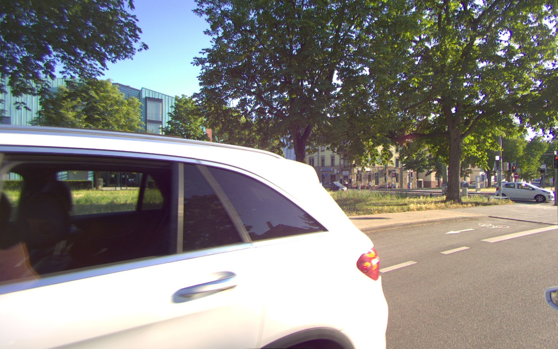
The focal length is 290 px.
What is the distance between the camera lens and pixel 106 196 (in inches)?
86.1

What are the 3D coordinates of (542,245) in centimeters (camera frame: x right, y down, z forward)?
(549, 138, 600)

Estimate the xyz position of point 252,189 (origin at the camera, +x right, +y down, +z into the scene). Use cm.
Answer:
(-18, 8, 182)

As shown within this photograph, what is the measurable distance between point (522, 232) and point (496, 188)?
57.1 ft

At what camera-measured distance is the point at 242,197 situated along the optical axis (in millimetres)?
2230

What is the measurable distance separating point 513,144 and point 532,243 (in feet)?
235

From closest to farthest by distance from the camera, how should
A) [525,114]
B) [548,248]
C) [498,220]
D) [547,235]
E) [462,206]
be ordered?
1. [548,248]
2. [547,235]
3. [498,220]
4. [462,206]
5. [525,114]

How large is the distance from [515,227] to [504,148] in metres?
68.8

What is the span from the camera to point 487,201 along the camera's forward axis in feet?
52.2

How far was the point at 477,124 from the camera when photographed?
1471 centimetres

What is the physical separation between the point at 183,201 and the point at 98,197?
0.63 metres

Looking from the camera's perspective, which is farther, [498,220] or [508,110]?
[508,110]

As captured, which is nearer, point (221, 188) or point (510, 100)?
point (221, 188)

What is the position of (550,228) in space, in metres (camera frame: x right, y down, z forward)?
(7.66, 1.42, 8.15)

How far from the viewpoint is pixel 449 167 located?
603 inches

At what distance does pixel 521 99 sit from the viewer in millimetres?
13373

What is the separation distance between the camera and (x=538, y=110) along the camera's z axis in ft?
46.5

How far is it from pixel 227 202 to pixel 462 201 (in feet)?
51.8

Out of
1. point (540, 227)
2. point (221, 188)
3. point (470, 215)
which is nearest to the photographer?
point (221, 188)

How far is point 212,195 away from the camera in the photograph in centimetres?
267

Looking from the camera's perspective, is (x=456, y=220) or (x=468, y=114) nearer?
(x=456, y=220)

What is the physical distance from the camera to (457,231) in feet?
24.4

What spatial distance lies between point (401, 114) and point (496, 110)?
184 inches
